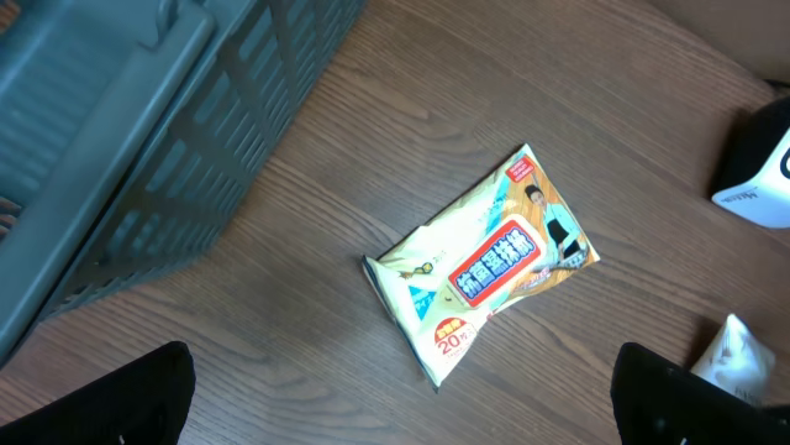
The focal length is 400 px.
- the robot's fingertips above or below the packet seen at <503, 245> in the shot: Below
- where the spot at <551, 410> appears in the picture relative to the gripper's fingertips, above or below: Below
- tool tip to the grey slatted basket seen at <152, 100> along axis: 2.6 inches
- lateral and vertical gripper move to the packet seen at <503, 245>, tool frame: Right by 3.9 inches and down by 4.2 inches
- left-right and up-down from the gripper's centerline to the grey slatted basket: Left by 3.1 inches and up by 2.0 inches
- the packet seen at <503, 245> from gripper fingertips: 11.5 inches
